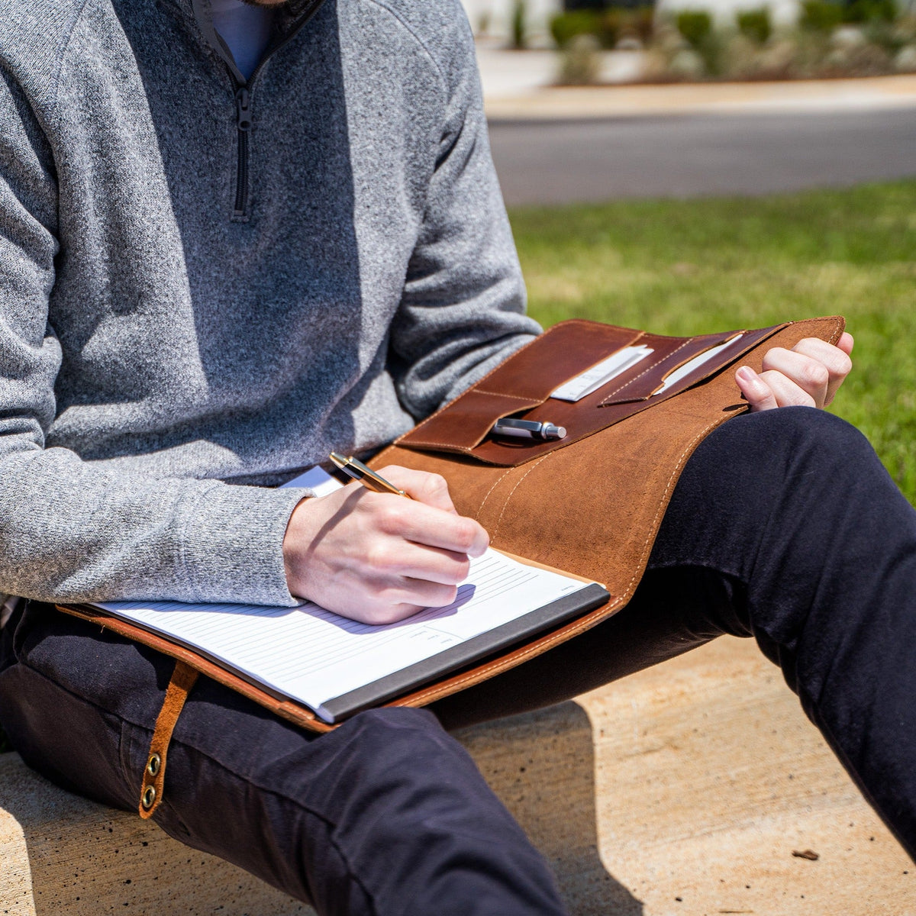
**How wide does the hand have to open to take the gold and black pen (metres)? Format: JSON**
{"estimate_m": 0.010}

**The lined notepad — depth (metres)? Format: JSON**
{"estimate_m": 0.828}

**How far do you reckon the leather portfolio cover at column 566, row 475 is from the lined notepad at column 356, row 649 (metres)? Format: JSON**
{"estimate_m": 0.179}

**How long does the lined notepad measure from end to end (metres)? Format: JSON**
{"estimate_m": 0.268}

